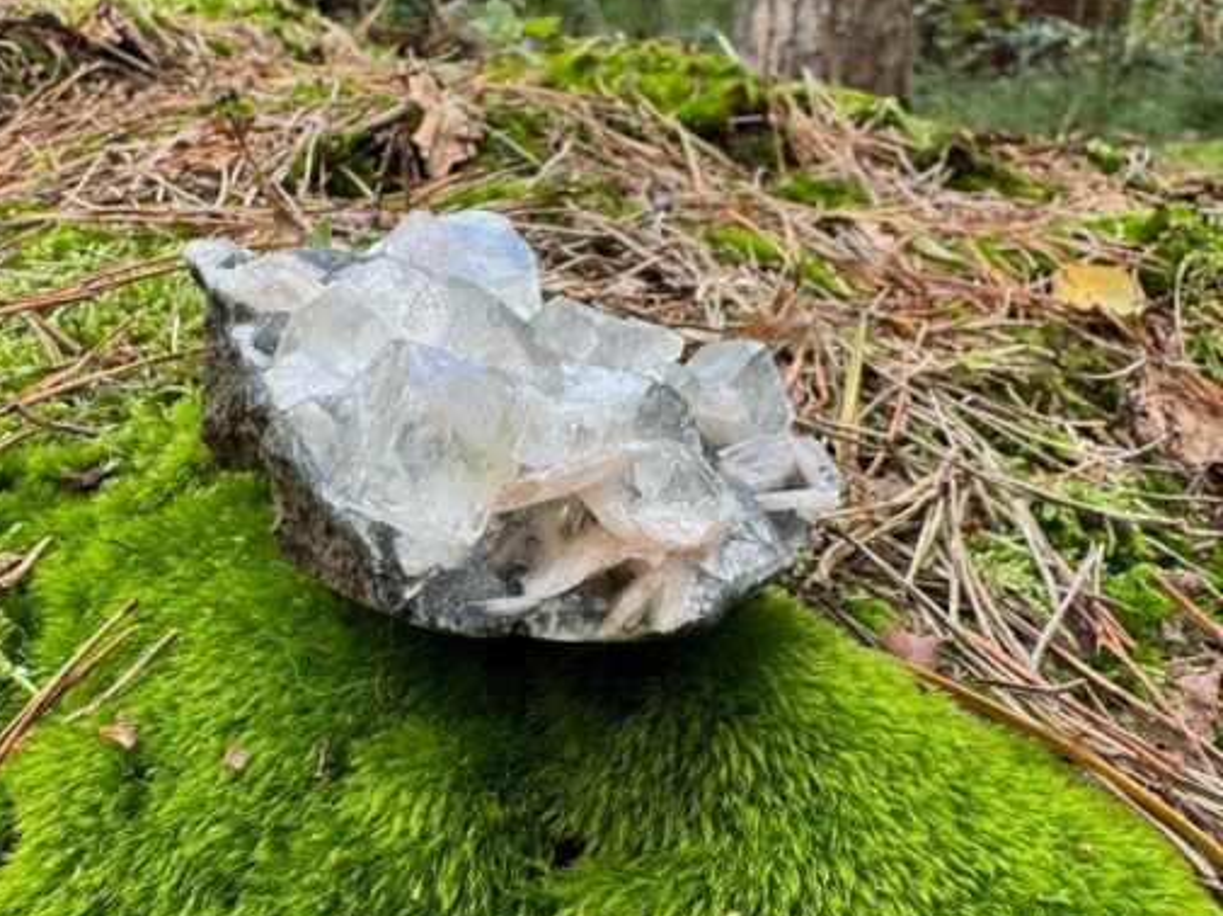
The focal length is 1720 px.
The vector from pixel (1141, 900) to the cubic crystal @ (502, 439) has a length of 10.5 centimetres.
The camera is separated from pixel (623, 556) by 22.7 centimetres.
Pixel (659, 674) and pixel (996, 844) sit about 5.1 centimetres from each other.
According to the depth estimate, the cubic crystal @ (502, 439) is 22.7 centimetres from the camera.
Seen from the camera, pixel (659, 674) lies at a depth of 24.6 centimetres.
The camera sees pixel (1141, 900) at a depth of 22.9 centimetres.
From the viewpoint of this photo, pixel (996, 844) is 23.4 centimetres away.
